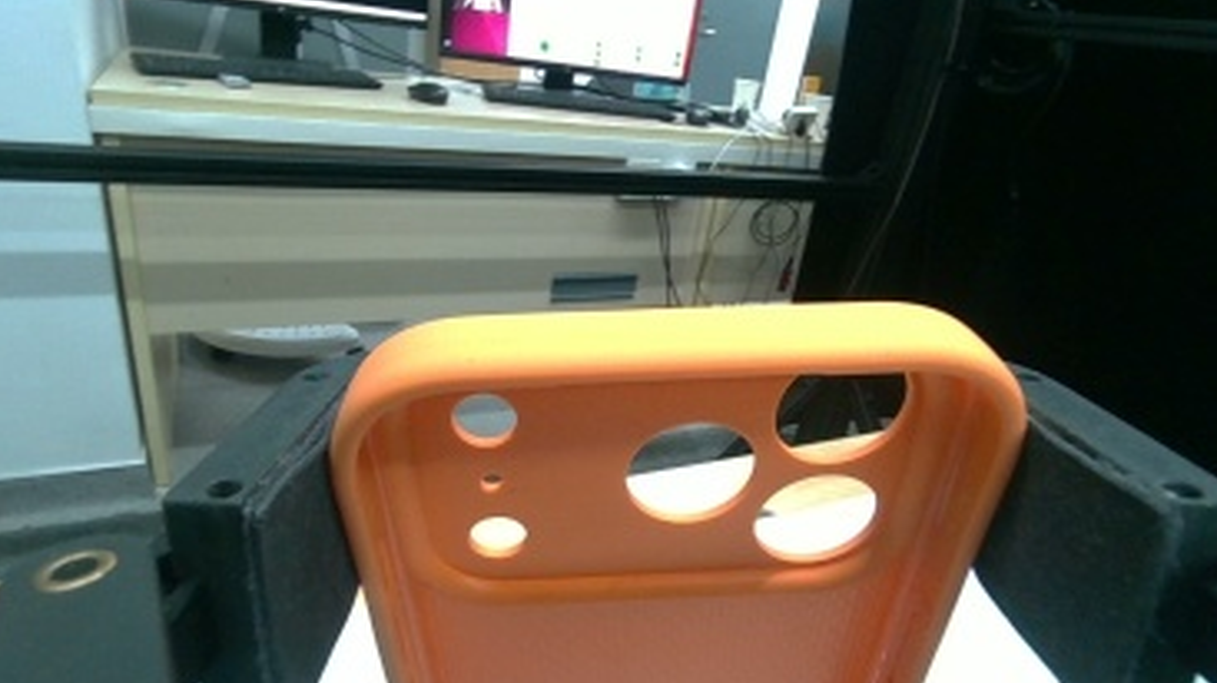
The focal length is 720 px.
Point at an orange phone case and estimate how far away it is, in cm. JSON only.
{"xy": [601, 621], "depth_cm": 9.0}
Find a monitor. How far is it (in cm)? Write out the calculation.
Position in the image: (565, 14)
Opposite edges: (442, 21), (694, 21)
Apparent size = 694 − 442 = 252 px
Real size ≈ 62.6 cm
Distance = focal length × real size ÷ apparent size = 720 × 62.6 ÷ 252 = 178.9 cm
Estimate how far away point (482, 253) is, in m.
1.515
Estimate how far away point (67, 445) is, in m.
1.297
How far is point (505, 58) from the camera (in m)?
1.711
